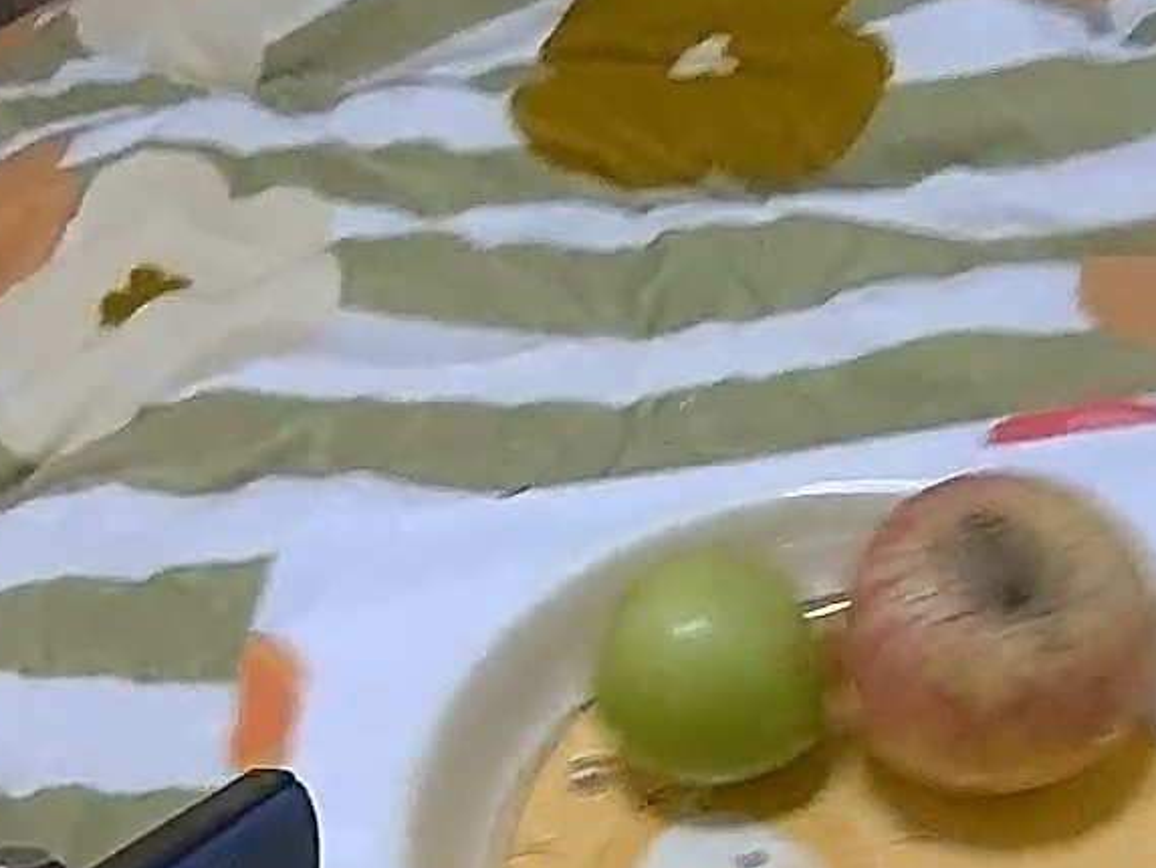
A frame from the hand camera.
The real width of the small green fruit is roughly five centimetres.
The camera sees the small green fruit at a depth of thirty-two centimetres.
